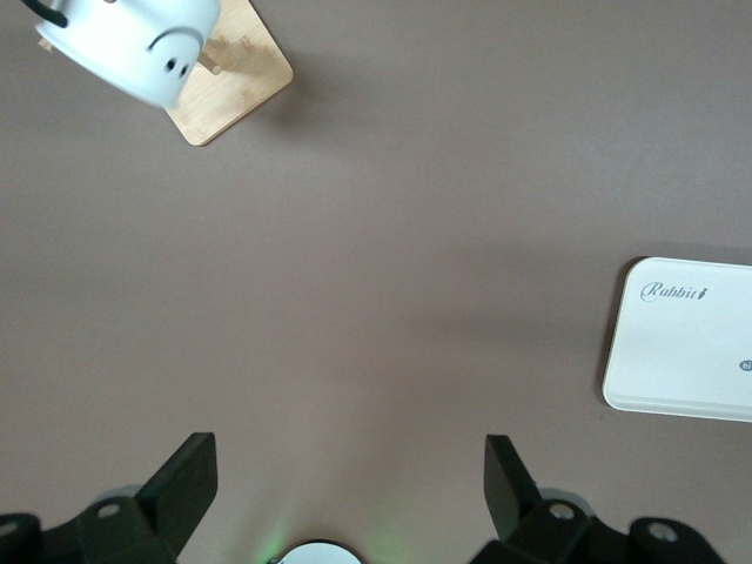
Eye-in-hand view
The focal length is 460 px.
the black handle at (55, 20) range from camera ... 27.8 cm
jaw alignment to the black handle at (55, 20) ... left by 18.9 cm / up by 21.5 cm
